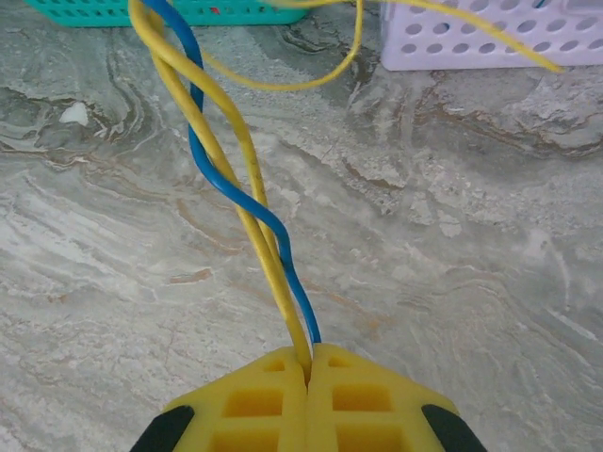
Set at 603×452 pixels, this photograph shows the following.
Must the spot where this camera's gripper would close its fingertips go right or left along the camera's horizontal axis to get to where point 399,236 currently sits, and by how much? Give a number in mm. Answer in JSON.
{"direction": "right", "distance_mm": 53}

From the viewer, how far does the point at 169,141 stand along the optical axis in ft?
0.78

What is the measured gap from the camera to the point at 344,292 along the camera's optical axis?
20.0 cm

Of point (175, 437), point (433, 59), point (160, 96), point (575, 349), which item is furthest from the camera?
point (160, 96)

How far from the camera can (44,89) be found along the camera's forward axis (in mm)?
262

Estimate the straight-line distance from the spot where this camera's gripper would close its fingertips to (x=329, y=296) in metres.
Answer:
0.11

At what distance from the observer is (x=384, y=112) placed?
0.23 metres

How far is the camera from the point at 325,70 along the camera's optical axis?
0.24 metres

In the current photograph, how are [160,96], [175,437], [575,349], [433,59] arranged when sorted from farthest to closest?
[160,96], [433,59], [575,349], [175,437]

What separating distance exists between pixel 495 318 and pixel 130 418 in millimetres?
196

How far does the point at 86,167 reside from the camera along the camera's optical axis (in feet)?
0.78

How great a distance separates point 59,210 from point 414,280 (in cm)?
22.0

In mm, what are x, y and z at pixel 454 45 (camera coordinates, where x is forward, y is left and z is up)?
(211, -88, 105)

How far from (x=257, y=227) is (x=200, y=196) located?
155 mm

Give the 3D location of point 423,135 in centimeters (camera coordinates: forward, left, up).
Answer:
(22.4, -7.4, 5.6)

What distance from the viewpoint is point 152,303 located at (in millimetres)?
207

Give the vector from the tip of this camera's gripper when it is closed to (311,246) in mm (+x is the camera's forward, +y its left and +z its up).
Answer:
(116, -4, 24)

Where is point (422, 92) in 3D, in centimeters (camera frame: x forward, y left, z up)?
(23.3, -7.6, 8.5)

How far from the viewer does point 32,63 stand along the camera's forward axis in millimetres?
271

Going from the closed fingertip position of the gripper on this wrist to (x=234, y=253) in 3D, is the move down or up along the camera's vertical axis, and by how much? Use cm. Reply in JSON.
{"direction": "up", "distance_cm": 2.0}

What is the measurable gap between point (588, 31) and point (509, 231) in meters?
0.12

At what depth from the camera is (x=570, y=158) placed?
21.1cm

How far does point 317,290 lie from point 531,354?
0.11 m

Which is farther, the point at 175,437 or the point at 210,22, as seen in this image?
the point at 210,22

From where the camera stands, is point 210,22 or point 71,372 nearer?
point 71,372

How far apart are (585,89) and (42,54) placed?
0.37 m

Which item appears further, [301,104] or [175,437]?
[301,104]
